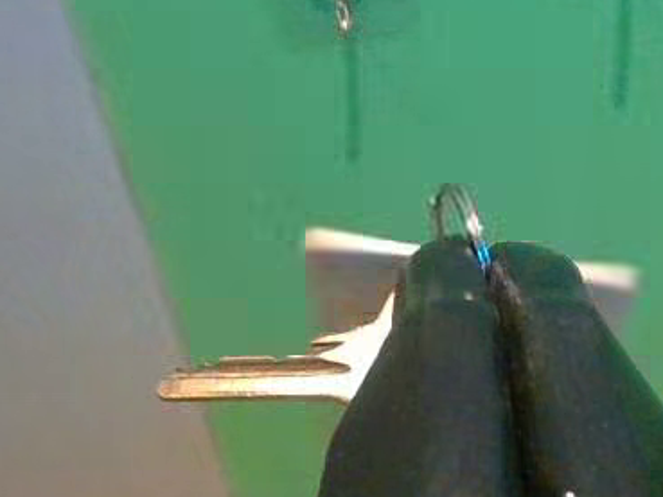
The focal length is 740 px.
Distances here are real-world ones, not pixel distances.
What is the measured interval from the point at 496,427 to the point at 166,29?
0.227 meters

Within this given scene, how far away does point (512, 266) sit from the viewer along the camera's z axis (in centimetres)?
8.3

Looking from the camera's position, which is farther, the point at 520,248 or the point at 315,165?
the point at 315,165

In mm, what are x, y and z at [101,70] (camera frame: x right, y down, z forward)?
(-81, -63, 268)

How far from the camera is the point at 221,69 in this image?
26.2 cm

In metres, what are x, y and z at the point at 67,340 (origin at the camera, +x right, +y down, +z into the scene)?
(-0.118, 0.041, 0.351)

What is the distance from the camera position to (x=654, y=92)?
0.809 feet

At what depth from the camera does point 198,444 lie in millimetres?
372

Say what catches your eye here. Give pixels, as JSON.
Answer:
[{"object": "brass key", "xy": [270, 372]}]

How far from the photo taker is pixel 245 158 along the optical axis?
0.915 feet

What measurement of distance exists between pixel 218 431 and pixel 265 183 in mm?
129

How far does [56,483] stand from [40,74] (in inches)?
8.70

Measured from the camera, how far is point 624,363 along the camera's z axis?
6.7 centimetres

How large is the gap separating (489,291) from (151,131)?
0.220 m

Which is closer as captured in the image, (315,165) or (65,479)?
(315,165)

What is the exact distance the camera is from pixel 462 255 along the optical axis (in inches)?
3.55

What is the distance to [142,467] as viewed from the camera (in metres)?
0.387

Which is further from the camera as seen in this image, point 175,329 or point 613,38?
point 175,329
